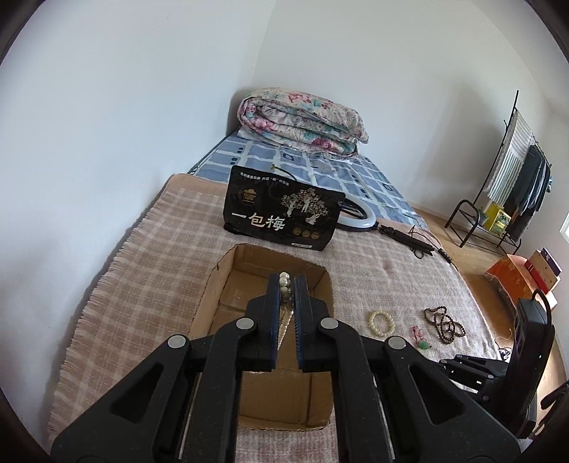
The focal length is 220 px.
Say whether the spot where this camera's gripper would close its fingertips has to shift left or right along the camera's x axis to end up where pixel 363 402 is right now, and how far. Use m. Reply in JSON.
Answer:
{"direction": "right", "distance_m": 0.021}

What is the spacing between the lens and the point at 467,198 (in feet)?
5.991

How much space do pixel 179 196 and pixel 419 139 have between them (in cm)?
190.3

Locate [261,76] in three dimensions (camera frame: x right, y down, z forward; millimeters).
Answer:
(-174, -1074, 1317)

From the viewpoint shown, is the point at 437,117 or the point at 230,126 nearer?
the point at 230,126

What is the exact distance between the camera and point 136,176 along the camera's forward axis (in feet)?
1.238

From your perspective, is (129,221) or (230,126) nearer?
(129,221)

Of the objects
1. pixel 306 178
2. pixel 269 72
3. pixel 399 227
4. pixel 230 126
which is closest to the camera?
pixel 399 227

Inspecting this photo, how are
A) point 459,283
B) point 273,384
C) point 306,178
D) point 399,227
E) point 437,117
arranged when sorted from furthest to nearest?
1. point 437,117
2. point 306,178
3. point 399,227
4. point 459,283
5. point 273,384

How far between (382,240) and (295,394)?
50.0cm

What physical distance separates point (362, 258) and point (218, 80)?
2.639 feet

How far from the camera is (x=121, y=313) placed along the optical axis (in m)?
0.240

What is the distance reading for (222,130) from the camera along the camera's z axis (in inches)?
40.51

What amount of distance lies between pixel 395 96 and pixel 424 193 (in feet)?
3.250

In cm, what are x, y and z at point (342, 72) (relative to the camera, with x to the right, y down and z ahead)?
(42.4, -112.2, 130.0)

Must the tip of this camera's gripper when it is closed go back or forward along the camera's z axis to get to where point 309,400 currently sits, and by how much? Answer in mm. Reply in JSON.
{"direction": "forward", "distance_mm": 92}

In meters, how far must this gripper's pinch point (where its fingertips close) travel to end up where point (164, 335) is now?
0.238

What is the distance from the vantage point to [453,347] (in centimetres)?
32.5

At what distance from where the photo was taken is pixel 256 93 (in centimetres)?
97.6

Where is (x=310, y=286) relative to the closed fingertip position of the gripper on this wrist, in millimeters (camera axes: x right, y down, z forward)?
(46, 76, 252)

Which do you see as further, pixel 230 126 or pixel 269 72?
pixel 269 72

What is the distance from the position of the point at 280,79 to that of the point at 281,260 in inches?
58.06

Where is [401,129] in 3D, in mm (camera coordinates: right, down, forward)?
(966, -797, 1519)

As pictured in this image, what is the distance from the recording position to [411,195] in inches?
73.47

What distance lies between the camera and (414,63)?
3.880 ft

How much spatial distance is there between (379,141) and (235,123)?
113.8cm

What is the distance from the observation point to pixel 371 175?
1.232m
